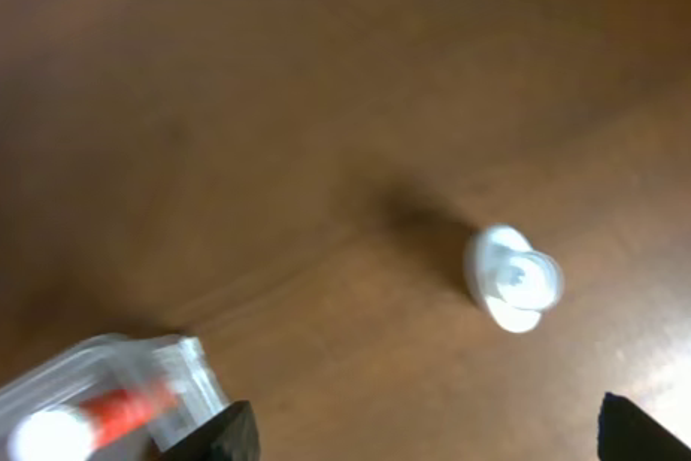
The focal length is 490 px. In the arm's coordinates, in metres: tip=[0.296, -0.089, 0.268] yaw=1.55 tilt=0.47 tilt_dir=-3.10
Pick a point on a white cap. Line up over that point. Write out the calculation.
White cap: at (52, 436)
Spot straight below the gripper: (423, 311)
Gap right in the picture ≈ -0.181 m
Gap up in the picture ≈ -0.052 m
Picture right, in the arm's axes = (cos(yaw), sin(yaw)) = (cos(1.55), sin(1.55)) = (0.021, 1.000)
Picture up, in the arm's axes = (-sin(yaw), cos(yaw)) = (-1.000, 0.021)
Move = gap right × picture right + gap up × picture up = -0.181 × (0.021, 1.000) + (-0.052) × (-1.000, 0.021) = (0.048, -0.182) m
Target = tip + move = (0.296, -0.089) + (0.048, -0.182) = (0.344, -0.271) m
Length of the move = √(0.048² + (-0.182)²) = 0.188 m
Already lined up (within 0.02 m)? 0.188 ≥ 0.02, so no
